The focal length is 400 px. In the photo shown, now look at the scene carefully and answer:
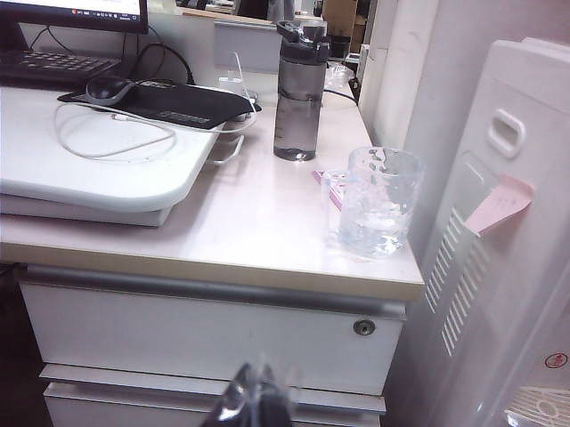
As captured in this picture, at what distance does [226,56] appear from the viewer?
876 millimetres

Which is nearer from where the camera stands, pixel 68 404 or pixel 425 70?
pixel 68 404

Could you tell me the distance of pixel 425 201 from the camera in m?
0.684

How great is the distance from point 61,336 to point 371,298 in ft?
1.172

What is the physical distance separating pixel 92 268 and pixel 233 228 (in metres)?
0.148

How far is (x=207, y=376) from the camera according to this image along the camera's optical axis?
49.7 cm

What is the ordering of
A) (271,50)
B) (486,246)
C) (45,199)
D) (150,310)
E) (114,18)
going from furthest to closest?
(271,50) → (114,18) → (486,246) → (150,310) → (45,199)

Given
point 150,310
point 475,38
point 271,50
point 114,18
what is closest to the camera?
point 150,310

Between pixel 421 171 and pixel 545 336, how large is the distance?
229mm

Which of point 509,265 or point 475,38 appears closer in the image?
point 509,265

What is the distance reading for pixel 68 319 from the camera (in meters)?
0.455

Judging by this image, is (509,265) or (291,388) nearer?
(509,265)

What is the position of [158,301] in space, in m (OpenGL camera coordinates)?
(-0.144, -0.093, -0.436)

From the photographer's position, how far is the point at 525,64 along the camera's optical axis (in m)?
0.446

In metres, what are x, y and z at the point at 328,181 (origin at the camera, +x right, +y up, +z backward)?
(0.051, 0.047, -0.582)

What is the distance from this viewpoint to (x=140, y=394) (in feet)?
1.679

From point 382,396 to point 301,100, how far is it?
1.392 feet

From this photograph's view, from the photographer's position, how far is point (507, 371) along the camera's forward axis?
0.460m

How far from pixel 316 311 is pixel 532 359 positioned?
0.803 ft

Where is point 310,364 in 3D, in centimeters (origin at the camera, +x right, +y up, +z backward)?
(2.1, -18.0, -48.6)

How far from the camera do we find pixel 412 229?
711 millimetres

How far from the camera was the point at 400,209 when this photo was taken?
0.401m

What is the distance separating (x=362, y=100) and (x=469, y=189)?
0.463 meters
